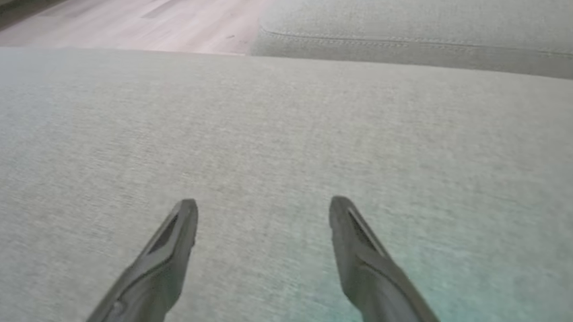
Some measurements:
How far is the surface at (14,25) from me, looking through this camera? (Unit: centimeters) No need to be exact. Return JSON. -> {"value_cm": 169}
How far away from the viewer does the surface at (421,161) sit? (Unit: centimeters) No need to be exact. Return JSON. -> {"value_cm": 16}
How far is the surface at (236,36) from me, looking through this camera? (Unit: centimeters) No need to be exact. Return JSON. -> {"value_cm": 132}
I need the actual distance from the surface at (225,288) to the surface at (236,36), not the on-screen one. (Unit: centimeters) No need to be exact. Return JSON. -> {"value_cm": 133}
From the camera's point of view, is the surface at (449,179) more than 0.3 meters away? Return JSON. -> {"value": false}
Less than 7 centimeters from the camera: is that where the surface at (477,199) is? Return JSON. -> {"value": false}
